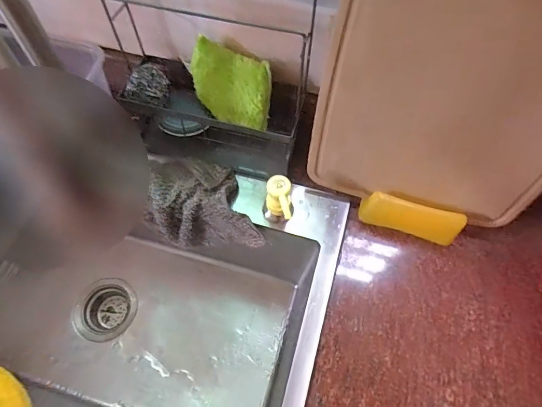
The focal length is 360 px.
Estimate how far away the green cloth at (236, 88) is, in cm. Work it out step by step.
Edge pixels: (189, 69), (270, 101)
Actual size ~ 11.5 cm
Size in the image = sqrt((270 - 189)**2 + (101 - 69)**2) = 87 px
Distance from the camera = focal length * actual size / size in the image = 360 * 11.5 / 87 = 47.6 cm
